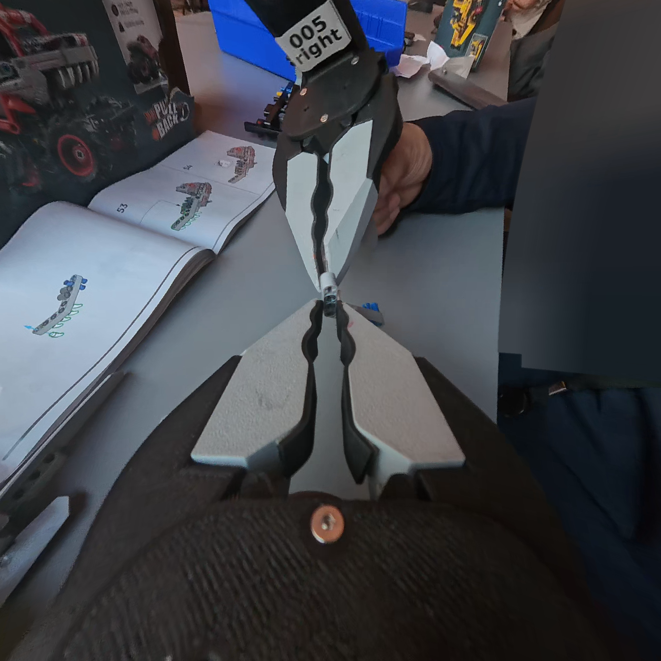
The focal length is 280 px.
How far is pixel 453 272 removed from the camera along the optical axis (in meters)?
0.262

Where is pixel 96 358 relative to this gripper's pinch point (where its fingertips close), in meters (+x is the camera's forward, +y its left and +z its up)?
(0.013, 0.139, -0.032)

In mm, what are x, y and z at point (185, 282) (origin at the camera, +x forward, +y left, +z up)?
(207, 108, 36)

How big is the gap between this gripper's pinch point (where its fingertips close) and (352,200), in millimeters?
58

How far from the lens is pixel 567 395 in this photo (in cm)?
24.0

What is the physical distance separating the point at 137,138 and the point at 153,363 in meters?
0.236

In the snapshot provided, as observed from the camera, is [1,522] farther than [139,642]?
Yes

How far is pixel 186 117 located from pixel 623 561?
54.5 centimetres

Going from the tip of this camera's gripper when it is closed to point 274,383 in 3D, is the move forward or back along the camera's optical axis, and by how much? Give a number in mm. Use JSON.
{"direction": "back", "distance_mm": 67}

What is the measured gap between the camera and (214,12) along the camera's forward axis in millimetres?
481

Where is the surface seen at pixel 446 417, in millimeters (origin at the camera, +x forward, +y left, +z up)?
(74, -31, -23)

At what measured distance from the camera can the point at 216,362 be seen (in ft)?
0.600

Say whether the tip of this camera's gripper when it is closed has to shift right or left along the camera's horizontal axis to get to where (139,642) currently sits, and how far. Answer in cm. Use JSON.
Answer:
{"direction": "left", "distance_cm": 2.6}

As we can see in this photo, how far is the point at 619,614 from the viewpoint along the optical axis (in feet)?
0.649

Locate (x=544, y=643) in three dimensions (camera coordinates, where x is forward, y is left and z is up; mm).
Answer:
(38, -29, -43)

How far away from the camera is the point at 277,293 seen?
8.72 inches

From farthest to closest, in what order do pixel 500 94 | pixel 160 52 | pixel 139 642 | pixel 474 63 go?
1. pixel 474 63
2. pixel 500 94
3. pixel 160 52
4. pixel 139 642

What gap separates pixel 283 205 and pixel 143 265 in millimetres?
110

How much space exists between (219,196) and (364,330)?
0.246 meters

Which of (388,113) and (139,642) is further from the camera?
(388,113)

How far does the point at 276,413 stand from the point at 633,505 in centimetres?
26.5

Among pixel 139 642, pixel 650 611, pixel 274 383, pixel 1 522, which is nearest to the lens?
pixel 139 642

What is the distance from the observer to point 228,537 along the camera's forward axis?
0.048 m

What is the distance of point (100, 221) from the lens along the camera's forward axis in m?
0.212

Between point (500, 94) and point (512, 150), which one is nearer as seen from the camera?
point (512, 150)

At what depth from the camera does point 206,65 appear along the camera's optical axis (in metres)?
0.477
